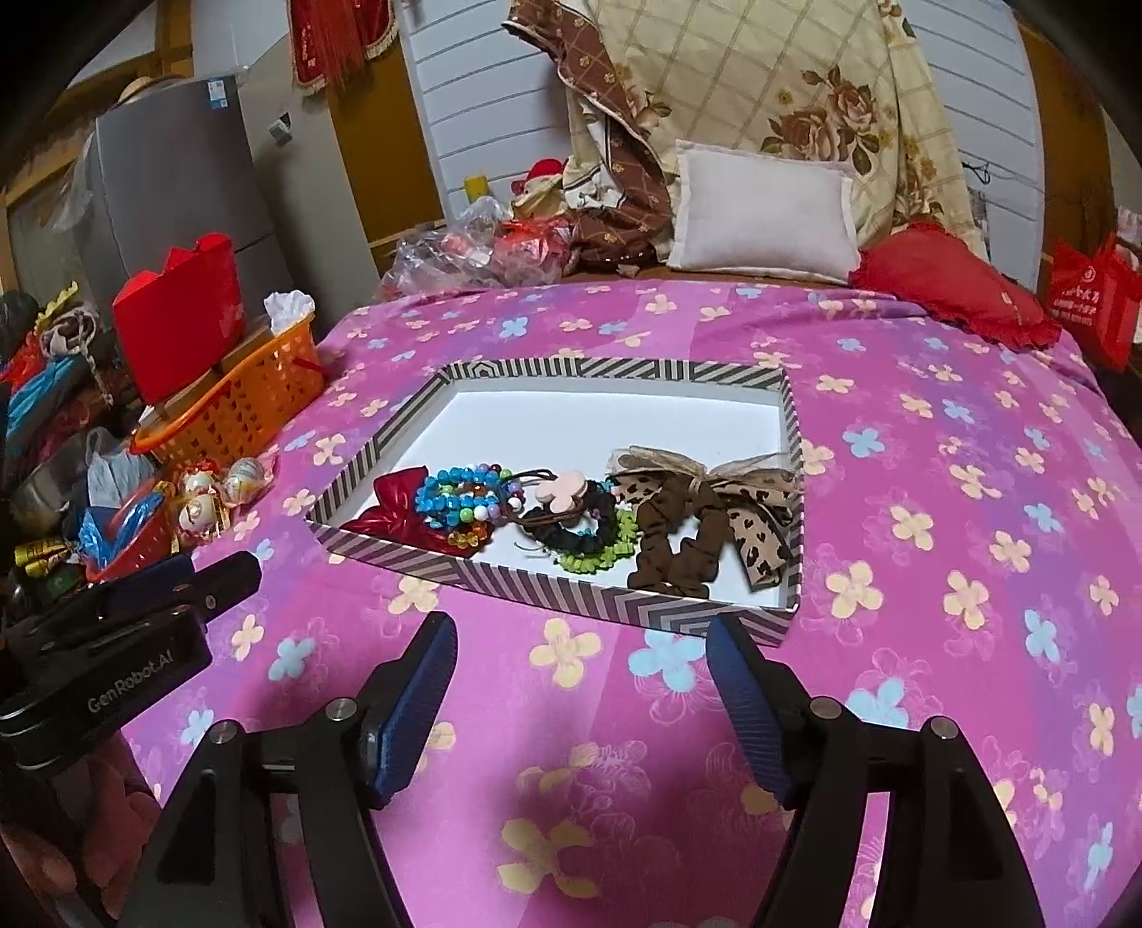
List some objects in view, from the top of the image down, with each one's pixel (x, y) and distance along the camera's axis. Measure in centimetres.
1. white pillow: [744, 213]; 71.6 cm
2. orange plastic basket: [240, 415]; 44.4 cm
3. leopard print bow: [759, 495]; 21.7 cm
4. blue beaded bracelet: [453, 497]; 28.9 cm
5. green beaded hair tie: [624, 546]; 25.6 cm
6. brown scrunchie: [687, 572]; 22.2 cm

